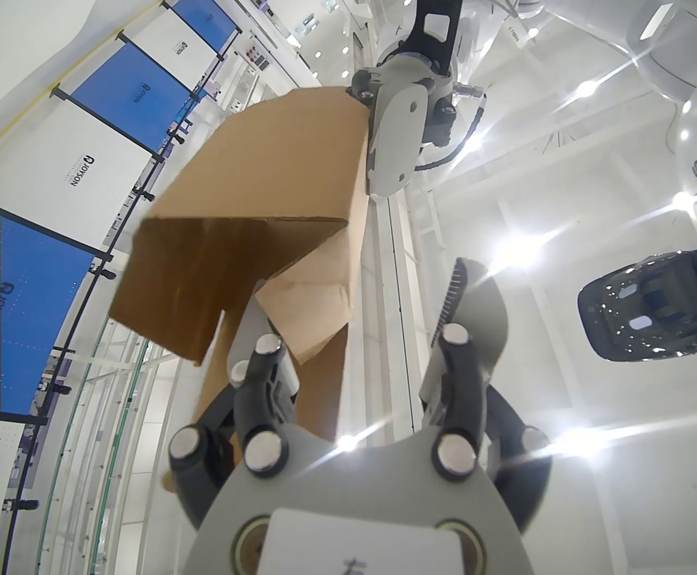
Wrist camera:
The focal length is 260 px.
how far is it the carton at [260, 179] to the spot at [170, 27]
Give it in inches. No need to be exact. About 229 inches apart.
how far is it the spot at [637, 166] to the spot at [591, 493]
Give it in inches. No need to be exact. About 166 inches apart.
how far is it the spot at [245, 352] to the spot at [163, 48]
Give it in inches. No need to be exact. About 217 inches apart.
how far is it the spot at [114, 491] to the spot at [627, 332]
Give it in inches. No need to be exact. About 254 inches apart.
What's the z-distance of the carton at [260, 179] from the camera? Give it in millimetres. Roughly 96 millimetres.
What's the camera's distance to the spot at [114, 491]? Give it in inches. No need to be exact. Looks like 142 inches.
